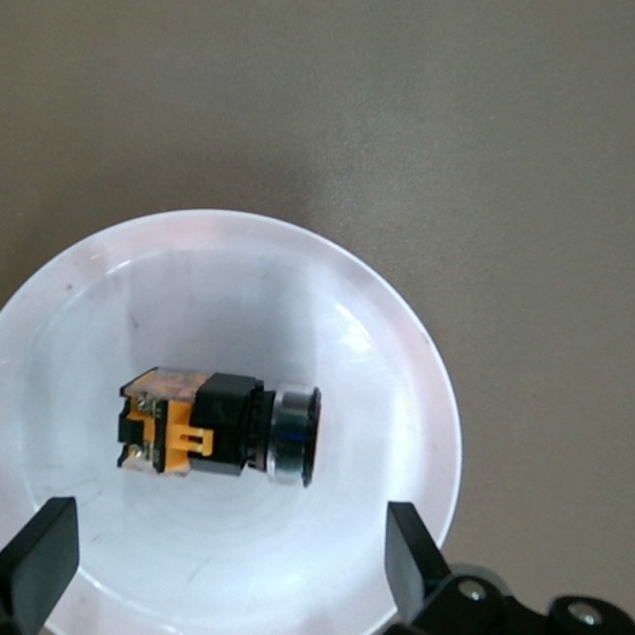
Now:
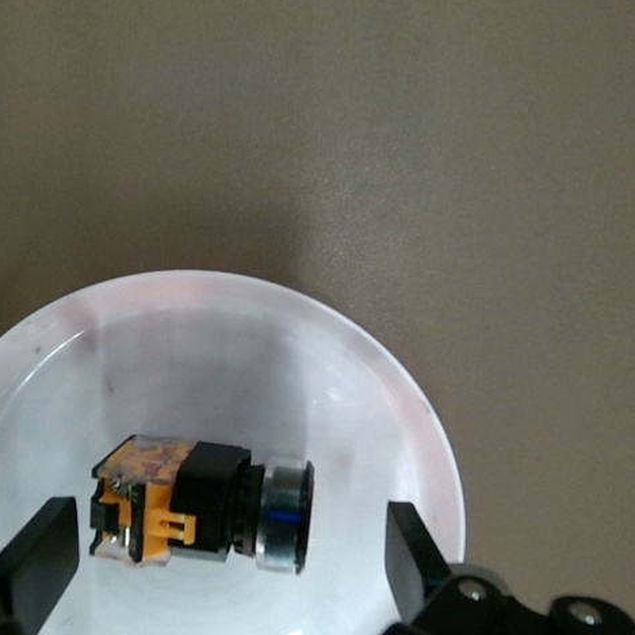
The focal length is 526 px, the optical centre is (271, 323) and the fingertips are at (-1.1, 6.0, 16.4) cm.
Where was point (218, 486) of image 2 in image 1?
[233, 404]
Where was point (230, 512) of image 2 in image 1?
[244, 429]
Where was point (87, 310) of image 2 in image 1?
[114, 250]
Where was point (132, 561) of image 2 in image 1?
[155, 471]
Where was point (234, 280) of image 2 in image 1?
[250, 221]
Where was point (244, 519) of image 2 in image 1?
[257, 434]
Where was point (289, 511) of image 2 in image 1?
[297, 430]
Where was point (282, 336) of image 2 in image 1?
[293, 276]
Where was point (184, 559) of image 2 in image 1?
[203, 472]
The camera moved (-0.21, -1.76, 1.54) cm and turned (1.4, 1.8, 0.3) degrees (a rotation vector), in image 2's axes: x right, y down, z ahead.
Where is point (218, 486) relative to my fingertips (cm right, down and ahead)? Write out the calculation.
Same point in image 1: (233, 404)
Lens distortion: small
Corrected for the turn = (233, 404) rotated by (-1.4, -1.8, -0.3) degrees = (217, 418)
Shift in y = 418 - 486 = -68 px
Pixels from centre = 418 - 323 = 95 px
Depth = (focal length × move down - pixels from centre × move ahead) / shift = (526 × (-1.76) - 95 × 1.54) / (-68) = (-925.76 - 146.3) / (-68) = -1072.06 / (-68) = 15.8 cm
Right of the camera = (x - centre x) × depth / focal length = (218 - 271) × 15.8 / 526 = -1.6 cm
Down from the camera = (y - centre y) × depth / focal length = (486 - 323) × 15.8 / 526 = 4.9 cm
From the fingertips = (right, down, depth) - fingertips = (-1.6, 4.9, 15.8) - (-1.1, 6.0, 16.4) = (-0.5, -1.1, -0.6) cm
Would closing now pinch that exact spot? maybe
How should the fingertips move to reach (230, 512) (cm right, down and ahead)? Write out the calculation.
Same point in image 1: (244, 429)
Lens distortion: small
Corrected for the turn = (244, 429) rotated by (-1.4, -1.8, -0.3) degrees = (228, 443)
Shift in y = 443 - 512 = -69 px
Pixels from centre = 443 - 323 = 120 px
Depth = (focal length × move down - pixels from centre × move ahead) / shift = (526 × (-1.76) - 120 × 1.54) / (-69) = (-925.76 - 184.8) / (-69) = -1110.56 / (-69) = 16.1 cm
Right of the camera = (x - centre x) × depth / focal length = (230 - 271) × 16.1 / 526 = -1.3 cm
Down from the camera = (y - centre y) × depth / focal length = (512 - 323) × 16.1 / 526 = 5.8 cm
From the fingertips = (right, down, depth) - fingertips = (-1.3, 5.8, 16.1) - (-1.1, 6.0, 16.4) = (-0.2, -0.2, -0.3) cm
Would closing now pinch that exact spot? yes
